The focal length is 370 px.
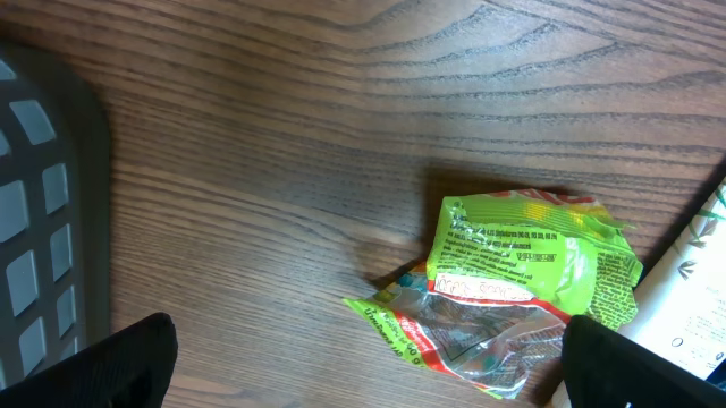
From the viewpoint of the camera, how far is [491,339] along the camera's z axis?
7.64 inches

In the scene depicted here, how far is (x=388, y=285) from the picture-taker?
0.23m

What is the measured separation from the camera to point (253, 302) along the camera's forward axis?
247 millimetres

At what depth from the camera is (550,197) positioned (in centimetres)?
18.0

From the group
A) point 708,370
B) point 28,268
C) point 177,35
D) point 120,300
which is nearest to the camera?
point 28,268

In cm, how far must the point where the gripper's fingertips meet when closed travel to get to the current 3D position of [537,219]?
10.1

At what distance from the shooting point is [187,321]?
25.8 cm

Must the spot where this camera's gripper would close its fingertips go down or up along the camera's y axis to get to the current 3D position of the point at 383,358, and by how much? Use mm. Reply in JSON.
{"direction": "down", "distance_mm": 74}

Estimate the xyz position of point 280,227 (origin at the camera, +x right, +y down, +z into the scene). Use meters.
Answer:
(-0.050, 0.013, 0.222)

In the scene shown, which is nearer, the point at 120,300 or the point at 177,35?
the point at 177,35

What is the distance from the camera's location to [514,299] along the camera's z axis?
179 mm

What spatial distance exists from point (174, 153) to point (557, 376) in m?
0.29

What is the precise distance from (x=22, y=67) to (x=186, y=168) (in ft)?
0.26

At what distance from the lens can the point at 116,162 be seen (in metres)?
0.21

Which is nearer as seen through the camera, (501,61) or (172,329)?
(172,329)

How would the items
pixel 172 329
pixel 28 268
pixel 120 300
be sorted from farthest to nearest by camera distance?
pixel 120 300
pixel 28 268
pixel 172 329

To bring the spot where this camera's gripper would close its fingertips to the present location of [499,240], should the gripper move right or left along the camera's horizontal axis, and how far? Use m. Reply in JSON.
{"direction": "right", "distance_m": 0.058}

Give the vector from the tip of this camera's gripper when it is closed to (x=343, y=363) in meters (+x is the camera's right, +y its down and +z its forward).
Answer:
(-0.014, 0.080, 0.168)

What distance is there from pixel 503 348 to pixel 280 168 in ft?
0.50

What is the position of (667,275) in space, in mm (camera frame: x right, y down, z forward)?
(164, 38, 197)

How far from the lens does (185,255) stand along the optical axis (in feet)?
0.77

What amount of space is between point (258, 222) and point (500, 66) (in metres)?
0.16

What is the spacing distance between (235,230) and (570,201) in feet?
0.61

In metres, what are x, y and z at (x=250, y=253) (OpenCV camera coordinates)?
(-0.072, 0.030, 0.231)

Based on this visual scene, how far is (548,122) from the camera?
187mm

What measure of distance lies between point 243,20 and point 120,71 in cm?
7.4

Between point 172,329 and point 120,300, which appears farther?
point 120,300
